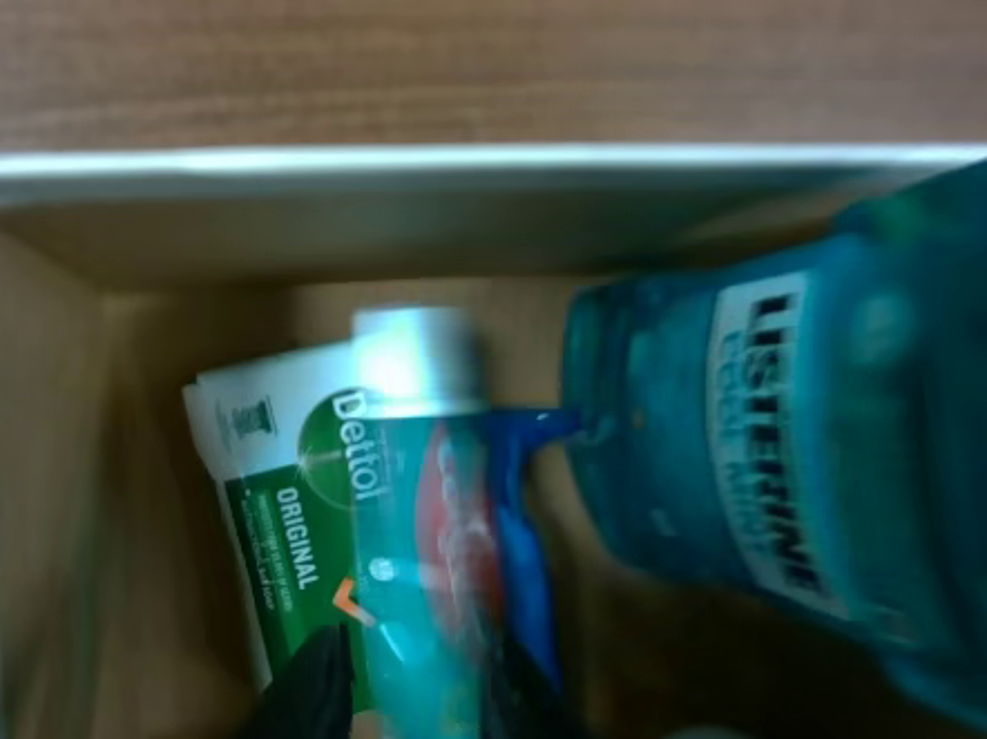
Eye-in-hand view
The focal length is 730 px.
- For horizontal centring in the photo, must the blue bottle at (805, 465) travel left or right?
- left
- Is the gripper's fingertip position short of the blue bottle at (805, 465) after moving 0.01 m forward?
- yes
